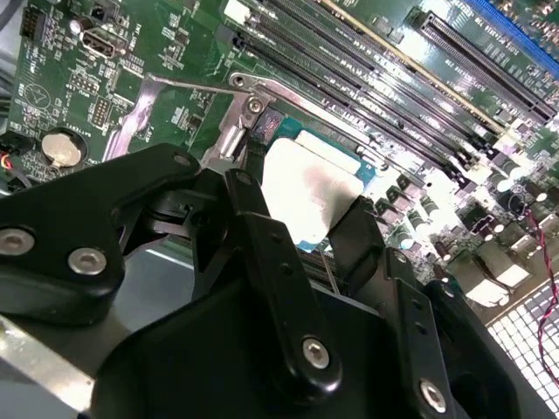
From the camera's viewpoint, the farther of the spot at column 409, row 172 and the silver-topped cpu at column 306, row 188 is the spot at column 409, row 172.
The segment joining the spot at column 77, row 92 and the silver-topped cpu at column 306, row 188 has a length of 0.127 m.
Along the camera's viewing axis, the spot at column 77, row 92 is 0.174 m out.
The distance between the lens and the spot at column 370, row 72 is 0.168 m.
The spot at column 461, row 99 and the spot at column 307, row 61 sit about 0.082 m from each other.
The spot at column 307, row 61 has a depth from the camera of 0.165 m.
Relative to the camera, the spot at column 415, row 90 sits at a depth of 0.173 m.
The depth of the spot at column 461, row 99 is 0.176 m.
